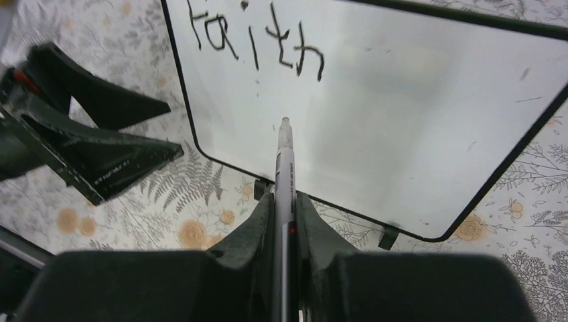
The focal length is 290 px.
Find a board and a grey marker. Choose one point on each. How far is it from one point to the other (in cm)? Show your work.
Board: at (412, 94), depth ≈ 20.5 cm
Grey marker: at (285, 304), depth ≈ 8.7 cm
Difference across the image ≈ 12.9 cm
Depth difference = 20.5 − 8.7 = 11.8 cm
Total distance = √(difference across the image² + depth difference²) = √(12.9² + 11.8²) = 17.5 cm
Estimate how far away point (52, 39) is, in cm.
48.0
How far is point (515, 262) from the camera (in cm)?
29.4
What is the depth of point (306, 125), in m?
0.27
